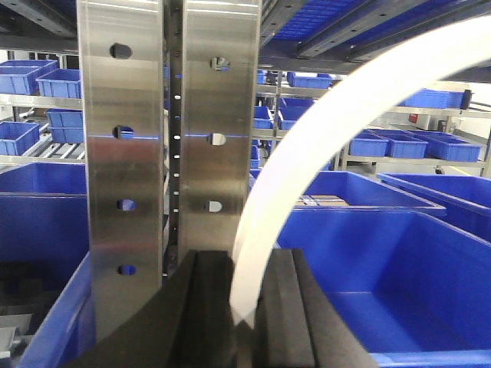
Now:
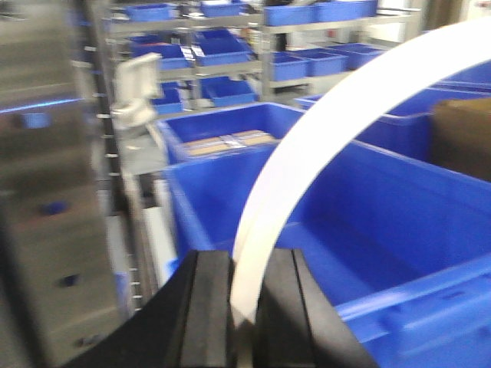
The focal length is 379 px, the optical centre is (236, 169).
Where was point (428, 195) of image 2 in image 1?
out of view
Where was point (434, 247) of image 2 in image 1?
out of view
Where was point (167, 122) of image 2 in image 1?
[250, 172]
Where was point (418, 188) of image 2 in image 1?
out of view
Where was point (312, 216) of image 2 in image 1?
[383, 290]
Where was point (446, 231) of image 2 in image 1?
out of view
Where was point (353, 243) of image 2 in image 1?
[425, 325]
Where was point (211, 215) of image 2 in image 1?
hidden
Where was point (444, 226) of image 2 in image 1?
out of view
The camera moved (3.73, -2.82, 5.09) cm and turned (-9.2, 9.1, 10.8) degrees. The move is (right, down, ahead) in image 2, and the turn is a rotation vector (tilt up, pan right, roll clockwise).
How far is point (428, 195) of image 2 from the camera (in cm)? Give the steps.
Same point in image 1: out of view, so can't triangulate
Estimated depth: about 48.8 cm
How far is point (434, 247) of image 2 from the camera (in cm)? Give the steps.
Same point in image 1: out of view, so can't triangulate
Estimated depth: about 48.9 cm
